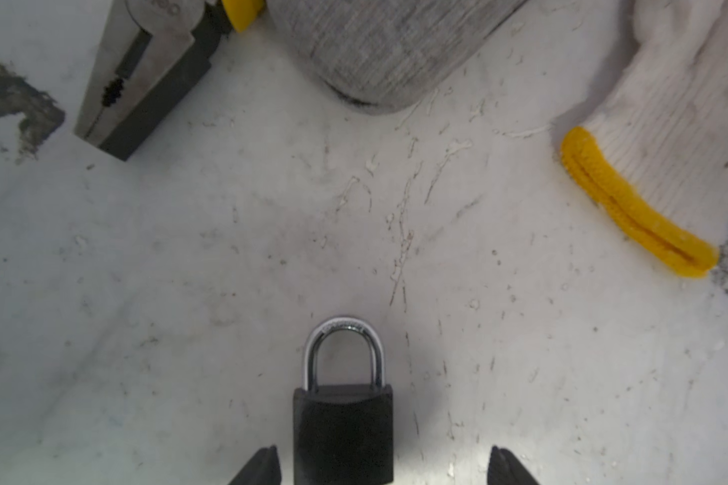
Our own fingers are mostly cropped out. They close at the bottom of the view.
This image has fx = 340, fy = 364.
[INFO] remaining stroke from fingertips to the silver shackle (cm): 3
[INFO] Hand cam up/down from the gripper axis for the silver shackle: up
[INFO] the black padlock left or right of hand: left
